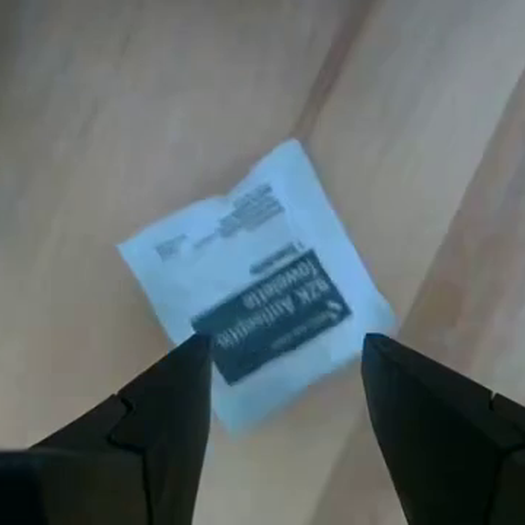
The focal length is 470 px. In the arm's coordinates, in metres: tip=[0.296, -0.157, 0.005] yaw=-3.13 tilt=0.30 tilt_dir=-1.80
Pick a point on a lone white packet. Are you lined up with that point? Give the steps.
Lone white packet: pixel (257, 304)
Going straight down, the gripper lands at: (276, 338)
Error right in the picture ≈ -0.005 m
Error up in the picture ≈ 0.009 m
Picture right, in the arm's axes = (cos(yaw), sin(yaw)) = (cos(-3.13), sin(-3.13)) = (-1.000, -0.012)
Picture up, in the arm's axes = (-sin(yaw), cos(yaw)) = (0.012, -1.000)
Move = error right · picture right + error up · picture up = -0.005 · (-1.000, -0.012) + 0.009 · (0.012, -1.000) = (0.005, -0.009) m
New position = tip + move = (0.296, -0.157) + (0.005, -0.009) = (0.301, -0.166) m
Length of the move = √(0.005² + (-0.009)²) = 0.010 m
Lined up (within 0.02 m)? 0.010 < 0.02, so yes
